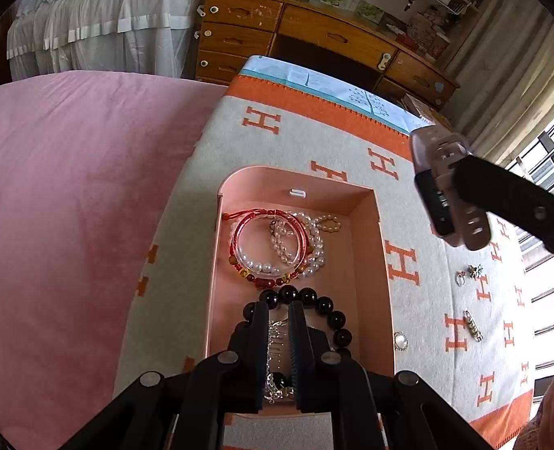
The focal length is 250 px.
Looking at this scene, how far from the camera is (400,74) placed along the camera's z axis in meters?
0.86

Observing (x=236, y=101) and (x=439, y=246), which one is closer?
(x=439, y=246)

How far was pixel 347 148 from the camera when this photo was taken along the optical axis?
0.31m

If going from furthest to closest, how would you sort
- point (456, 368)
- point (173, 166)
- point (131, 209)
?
point (173, 166) > point (131, 209) > point (456, 368)

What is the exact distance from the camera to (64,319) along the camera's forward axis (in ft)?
0.73

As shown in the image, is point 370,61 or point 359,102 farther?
point 370,61

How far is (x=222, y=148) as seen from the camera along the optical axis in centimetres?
25.8

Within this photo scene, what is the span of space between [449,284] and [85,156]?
612mm

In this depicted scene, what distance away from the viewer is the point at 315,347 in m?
0.08

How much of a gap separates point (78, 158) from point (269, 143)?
368mm

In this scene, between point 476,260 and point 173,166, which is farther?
point 173,166

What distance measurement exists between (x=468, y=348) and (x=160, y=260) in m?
0.35

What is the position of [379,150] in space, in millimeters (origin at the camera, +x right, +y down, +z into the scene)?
(151, -113, 337)

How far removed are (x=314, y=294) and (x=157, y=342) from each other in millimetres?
126

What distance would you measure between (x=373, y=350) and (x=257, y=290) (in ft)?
0.34

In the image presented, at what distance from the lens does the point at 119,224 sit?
1.033 ft

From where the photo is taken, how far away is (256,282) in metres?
0.19

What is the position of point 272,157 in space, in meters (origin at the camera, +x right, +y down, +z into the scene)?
(-0.005, -0.074, 0.268)

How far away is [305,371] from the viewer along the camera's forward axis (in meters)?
0.07

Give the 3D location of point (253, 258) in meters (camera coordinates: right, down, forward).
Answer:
(-0.019, 0.027, 0.201)

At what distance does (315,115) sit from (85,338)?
43.6 cm

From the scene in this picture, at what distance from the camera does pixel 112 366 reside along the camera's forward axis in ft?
0.72

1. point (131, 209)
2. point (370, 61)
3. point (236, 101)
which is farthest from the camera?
point (370, 61)
